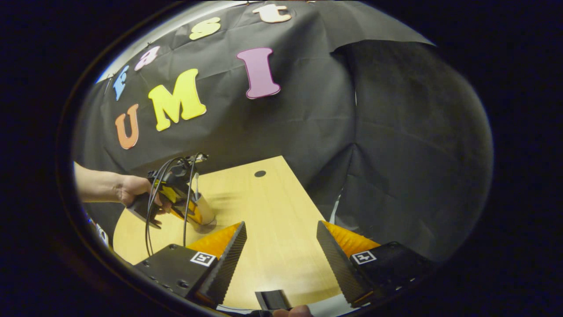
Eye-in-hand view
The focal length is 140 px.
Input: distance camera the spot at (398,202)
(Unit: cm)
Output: 53.3 cm.
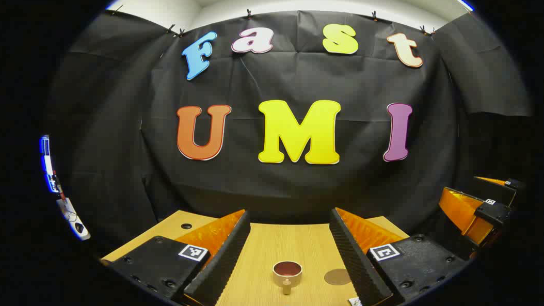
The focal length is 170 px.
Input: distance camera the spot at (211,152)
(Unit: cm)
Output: 69.8 cm.
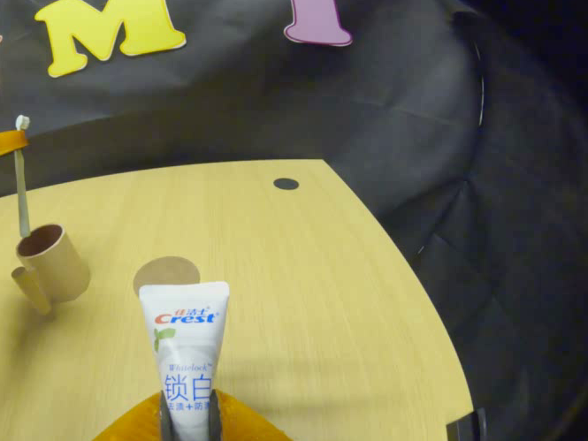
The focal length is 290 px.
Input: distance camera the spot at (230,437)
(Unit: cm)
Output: 7.5 cm.
